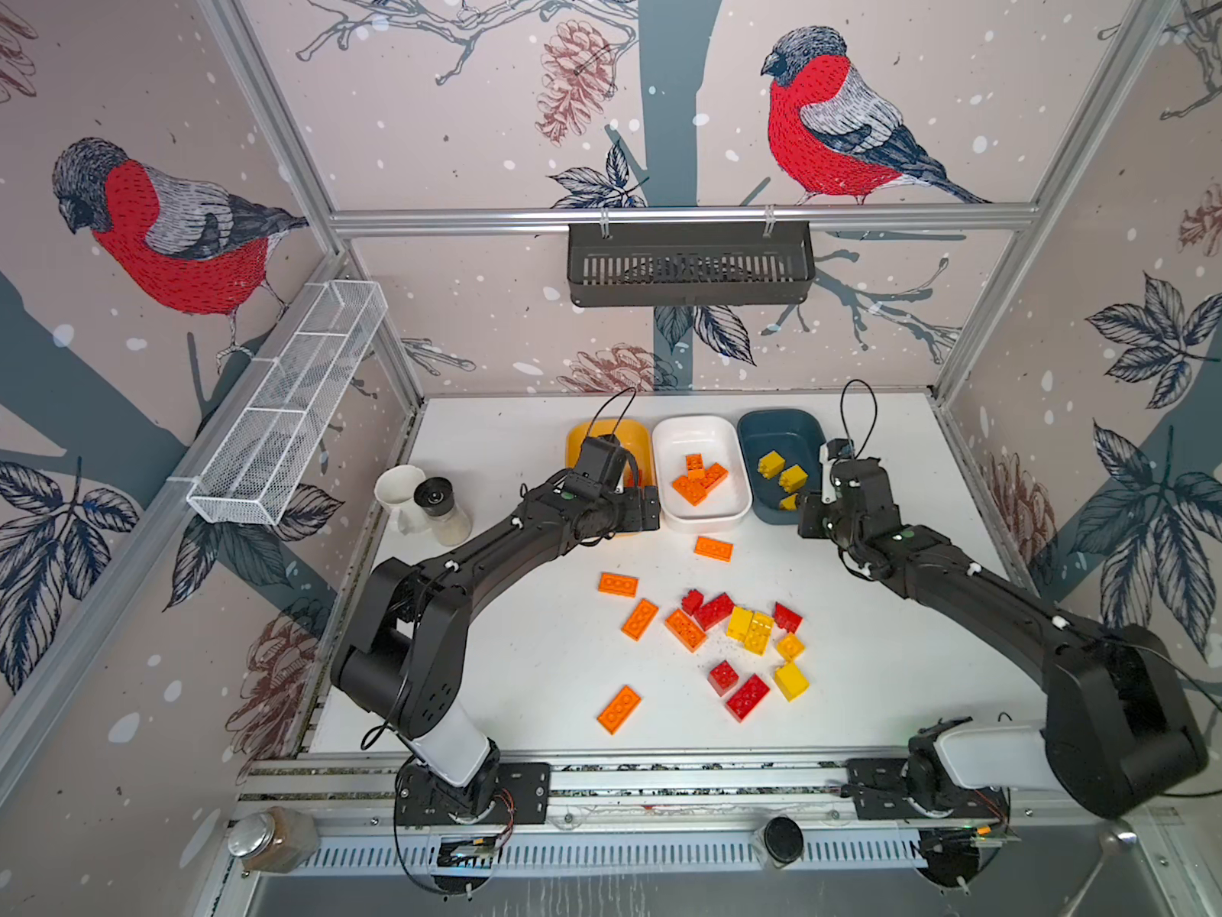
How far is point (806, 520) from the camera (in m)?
0.799
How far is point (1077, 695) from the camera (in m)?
0.422
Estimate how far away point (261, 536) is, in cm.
81.2
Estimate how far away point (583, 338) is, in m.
1.172
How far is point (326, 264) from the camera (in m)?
0.950
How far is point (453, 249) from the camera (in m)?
1.017
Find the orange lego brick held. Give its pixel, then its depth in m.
(699, 478), 1.054 m
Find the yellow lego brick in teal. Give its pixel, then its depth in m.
(774, 462), 1.075 m
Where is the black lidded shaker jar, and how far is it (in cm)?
(435, 494), 92.8 cm
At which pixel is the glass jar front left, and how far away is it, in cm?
(276, 838), 64.3 cm
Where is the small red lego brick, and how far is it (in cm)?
(722, 677), 81.1 cm
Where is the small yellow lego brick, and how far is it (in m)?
(791, 647), 0.868 m
